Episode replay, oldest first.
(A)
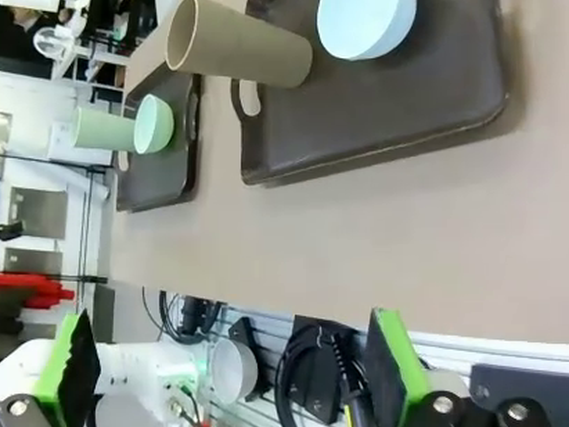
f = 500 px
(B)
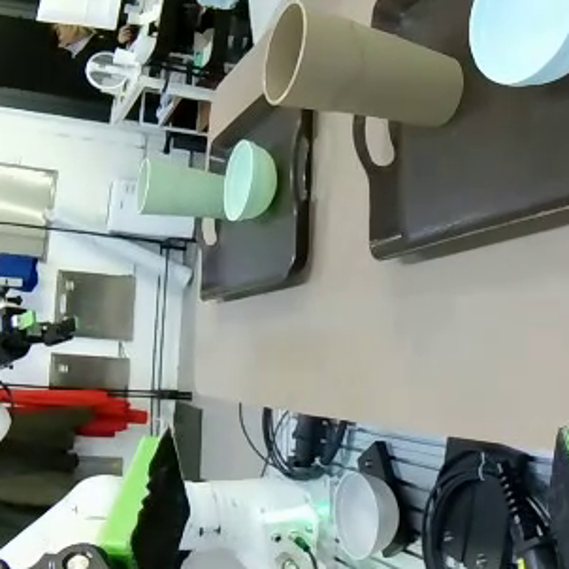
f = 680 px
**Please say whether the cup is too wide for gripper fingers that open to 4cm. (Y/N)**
Y

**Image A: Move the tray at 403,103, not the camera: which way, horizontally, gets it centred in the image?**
Left

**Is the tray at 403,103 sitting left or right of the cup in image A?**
Right

